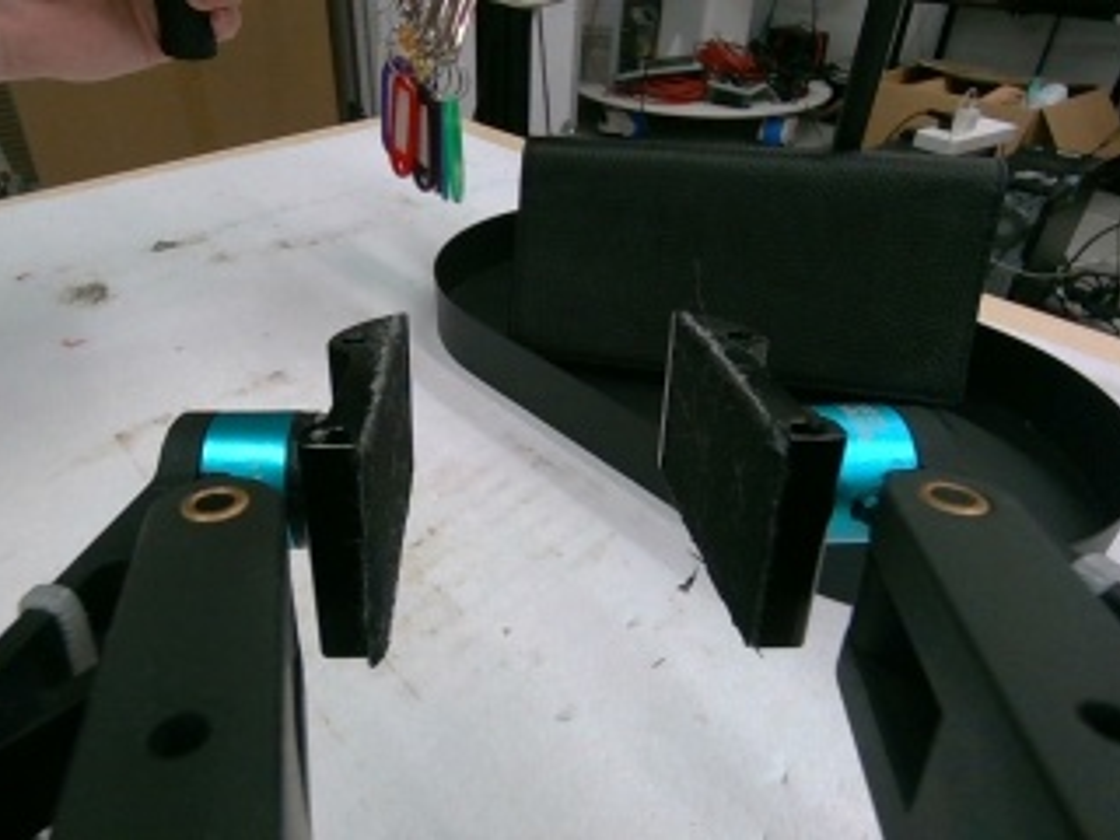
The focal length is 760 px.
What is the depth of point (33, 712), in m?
0.06
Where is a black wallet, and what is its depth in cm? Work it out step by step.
Position in the image: (820, 250)
Opposite edges: (516, 245), (980, 283)
Apparent size = sqrt((980 - 516)^2 + (283 - 245)^2) = 466 px
Physical size ≈ 18.2 cm
Depth = focal length * physical size / apparent size = 760 * 18.2 / 466 = 29.7 cm
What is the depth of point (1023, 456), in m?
0.28
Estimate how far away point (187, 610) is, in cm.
6.1
